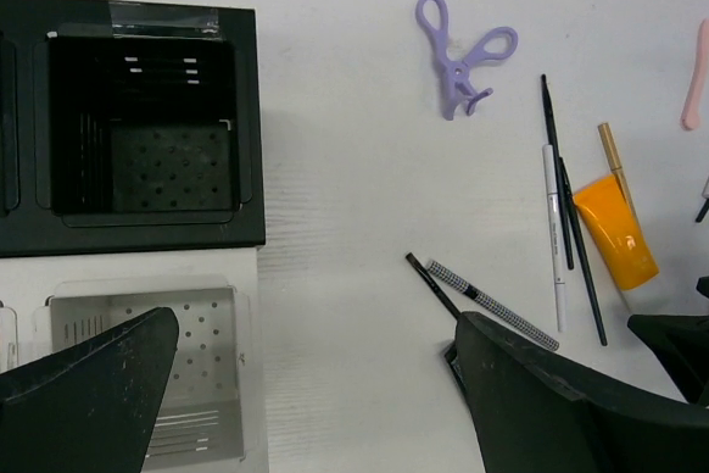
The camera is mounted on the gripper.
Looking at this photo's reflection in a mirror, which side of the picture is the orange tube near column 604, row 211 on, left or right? left
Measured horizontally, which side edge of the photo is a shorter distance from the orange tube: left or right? right
